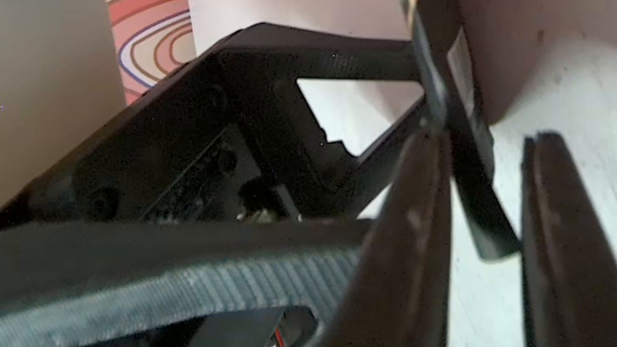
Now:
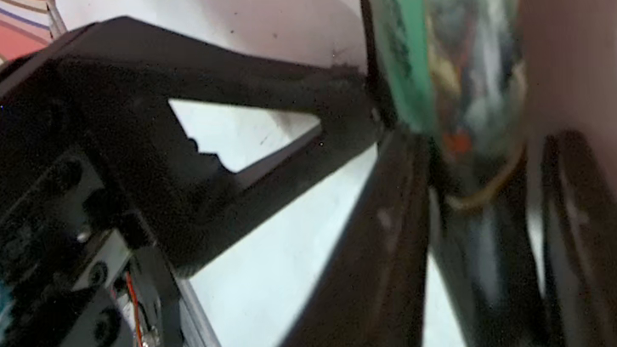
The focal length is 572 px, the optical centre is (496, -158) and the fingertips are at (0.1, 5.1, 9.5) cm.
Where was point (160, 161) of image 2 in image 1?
[297, 136]
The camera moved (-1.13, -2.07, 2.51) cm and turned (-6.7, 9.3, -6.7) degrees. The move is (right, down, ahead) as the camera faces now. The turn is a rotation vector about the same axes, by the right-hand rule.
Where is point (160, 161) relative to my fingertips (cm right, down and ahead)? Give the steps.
In image 1: (297, 136)
Lens distortion: small
Corrected for the turn = (297, 136) rotated by (6.7, -9.3, 6.7) degrees = (168, 44)
Parallax in y = 44 − 161 = -117 px
Pixels from centre = 44 − (-158) = 202 px
Depth = (focal length × move down − pixels from centre × move ahead) ÷ parallax = (572 × (-2.07) − 202 × 2.51) ÷ (-117) = (-1184.04 − 507.02) ÷ (-117) = -1691.06 ÷ (-117) = 14.5 cm
Right of the camera ≈ -8.6 cm
Down from the camera ≈ 7.6 cm
From the fingertips = (right, down, depth) − fingertips = (-8.6, 7.6, 14.5) − (0.1, 5.1, 9.5) = (-8.7, 2.5, 5.0) cm
Between the fingers? no
